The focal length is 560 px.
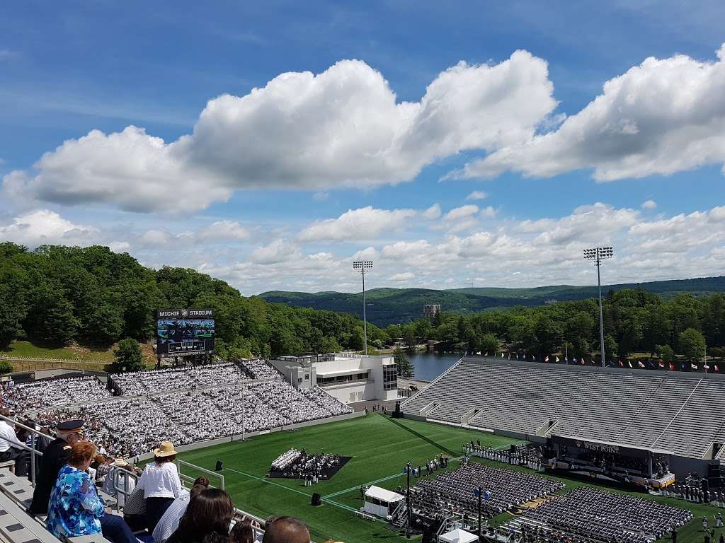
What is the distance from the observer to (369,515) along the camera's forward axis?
81.3 ft

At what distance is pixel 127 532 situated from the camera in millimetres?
5738

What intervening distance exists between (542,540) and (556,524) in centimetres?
192

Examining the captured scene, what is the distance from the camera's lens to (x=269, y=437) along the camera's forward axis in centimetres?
3956

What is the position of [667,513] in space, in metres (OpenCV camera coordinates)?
(13.24, 10.54, 24.25)

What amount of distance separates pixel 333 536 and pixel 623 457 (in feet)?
61.9

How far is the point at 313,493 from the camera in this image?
90.8 ft

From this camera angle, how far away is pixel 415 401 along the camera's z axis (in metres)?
50.2

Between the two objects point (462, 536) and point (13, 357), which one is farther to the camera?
point (13, 357)

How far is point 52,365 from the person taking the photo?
56500 millimetres

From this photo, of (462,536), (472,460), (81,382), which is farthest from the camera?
(81,382)

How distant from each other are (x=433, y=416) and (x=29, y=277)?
177ft

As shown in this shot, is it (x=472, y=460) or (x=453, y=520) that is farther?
(x=472, y=460)

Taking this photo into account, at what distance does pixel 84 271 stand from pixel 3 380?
38170 millimetres

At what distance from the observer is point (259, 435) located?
40031mm

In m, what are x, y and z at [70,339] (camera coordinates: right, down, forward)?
(-34.27, 7.93, 65.50)

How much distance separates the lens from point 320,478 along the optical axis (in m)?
30.2

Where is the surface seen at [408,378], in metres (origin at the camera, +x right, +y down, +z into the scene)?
(6.15, 14.44, 75.12)

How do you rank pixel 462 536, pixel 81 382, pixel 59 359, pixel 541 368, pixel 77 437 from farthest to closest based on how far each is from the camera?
pixel 59 359
pixel 541 368
pixel 81 382
pixel 462 536
pixel 77 437

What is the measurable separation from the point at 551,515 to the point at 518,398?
21.8 metres

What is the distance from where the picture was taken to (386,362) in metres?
56.9

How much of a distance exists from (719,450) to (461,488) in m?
16.3

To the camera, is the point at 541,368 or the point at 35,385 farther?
the point at 541,368
